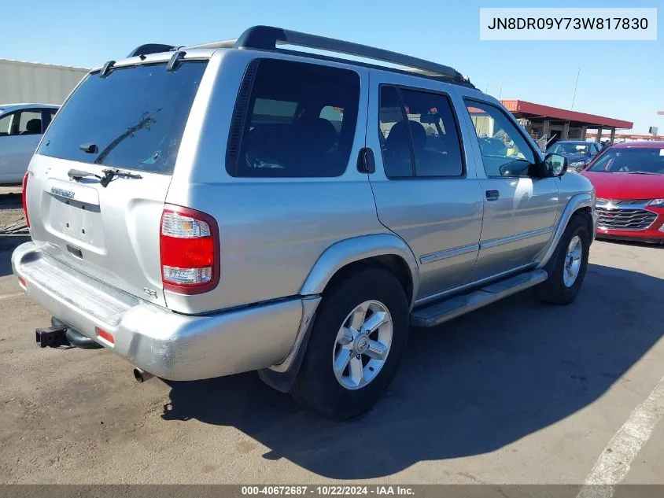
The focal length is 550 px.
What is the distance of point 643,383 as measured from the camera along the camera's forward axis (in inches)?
149

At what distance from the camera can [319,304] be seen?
2.84 m

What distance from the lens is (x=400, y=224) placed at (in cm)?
321

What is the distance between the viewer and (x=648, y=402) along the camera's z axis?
3.52m

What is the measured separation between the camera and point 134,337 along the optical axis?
7.90 ft

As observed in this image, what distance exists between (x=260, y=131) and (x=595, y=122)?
136 feet

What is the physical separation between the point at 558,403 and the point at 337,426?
144 cm

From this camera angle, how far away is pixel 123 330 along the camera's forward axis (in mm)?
2451

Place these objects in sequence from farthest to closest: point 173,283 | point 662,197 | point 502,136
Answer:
point 662,197 → point 502,136 → point 173,283

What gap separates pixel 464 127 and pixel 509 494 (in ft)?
8.04

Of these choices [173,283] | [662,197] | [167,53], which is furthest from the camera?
[662,197]

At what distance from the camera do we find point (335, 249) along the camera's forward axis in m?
2.79

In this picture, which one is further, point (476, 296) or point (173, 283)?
point (476, 296)

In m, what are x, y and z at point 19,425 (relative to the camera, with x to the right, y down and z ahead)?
(-1.72, 0.97, 3.00)

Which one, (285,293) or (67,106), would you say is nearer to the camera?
(285,293)

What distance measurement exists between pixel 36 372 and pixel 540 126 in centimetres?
3637

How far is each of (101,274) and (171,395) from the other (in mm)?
1007

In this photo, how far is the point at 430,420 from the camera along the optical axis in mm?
3192

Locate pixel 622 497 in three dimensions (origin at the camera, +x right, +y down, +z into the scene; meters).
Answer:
(1.38, 1.18, 2.59)

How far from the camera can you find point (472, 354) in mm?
4173

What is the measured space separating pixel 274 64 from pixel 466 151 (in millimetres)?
1725

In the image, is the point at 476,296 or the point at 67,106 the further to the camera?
the point at 476,296

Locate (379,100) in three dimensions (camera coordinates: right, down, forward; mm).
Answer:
(284, -888, 3258)
